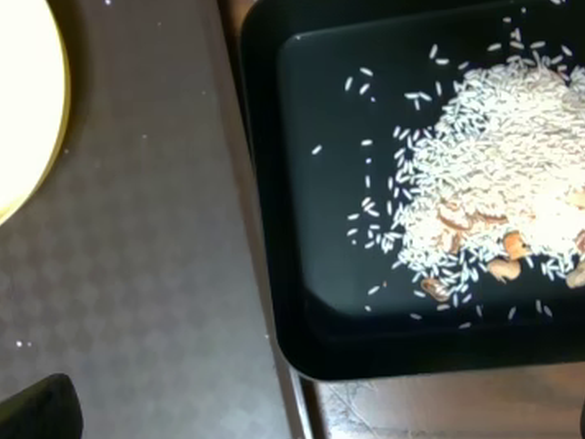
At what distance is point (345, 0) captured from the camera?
261mm

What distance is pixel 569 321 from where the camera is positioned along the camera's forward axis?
26.5 cm

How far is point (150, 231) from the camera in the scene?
304 mm

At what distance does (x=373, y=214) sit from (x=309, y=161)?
0.044 m

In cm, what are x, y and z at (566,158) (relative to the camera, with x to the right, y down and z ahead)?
(13.8, -3.1, 26.2)

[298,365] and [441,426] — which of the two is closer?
[298,365]

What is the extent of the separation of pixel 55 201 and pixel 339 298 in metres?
0.172

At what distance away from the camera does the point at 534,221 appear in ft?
0.872

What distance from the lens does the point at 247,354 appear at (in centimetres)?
29.8

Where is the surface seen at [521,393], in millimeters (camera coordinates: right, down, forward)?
(122, 93, 275)

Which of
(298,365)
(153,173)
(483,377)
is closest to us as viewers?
(298,365)

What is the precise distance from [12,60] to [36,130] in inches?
1.68

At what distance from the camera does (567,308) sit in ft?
0.874

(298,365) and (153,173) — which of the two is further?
(153,173)

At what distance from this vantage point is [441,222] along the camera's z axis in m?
0.275

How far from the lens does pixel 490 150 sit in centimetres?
26.8

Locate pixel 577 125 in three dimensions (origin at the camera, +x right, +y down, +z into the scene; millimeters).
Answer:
(144, -47, 260)

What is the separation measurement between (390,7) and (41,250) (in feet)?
0.774

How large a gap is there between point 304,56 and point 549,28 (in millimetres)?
125

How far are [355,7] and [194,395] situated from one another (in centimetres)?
22.7

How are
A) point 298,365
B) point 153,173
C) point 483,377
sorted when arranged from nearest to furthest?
point 298,365, point 483,377, point 153,173

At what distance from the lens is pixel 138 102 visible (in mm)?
301

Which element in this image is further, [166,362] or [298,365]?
[166,362]
